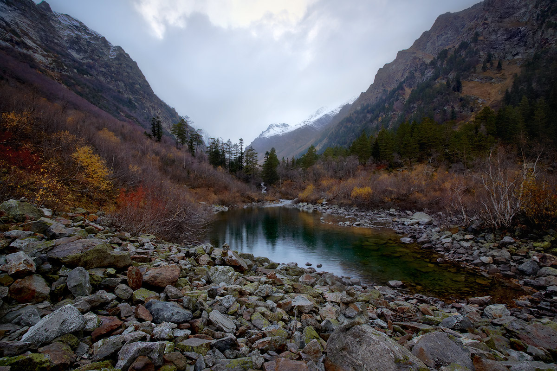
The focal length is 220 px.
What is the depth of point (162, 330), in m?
3.348
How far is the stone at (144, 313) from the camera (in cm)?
373.2
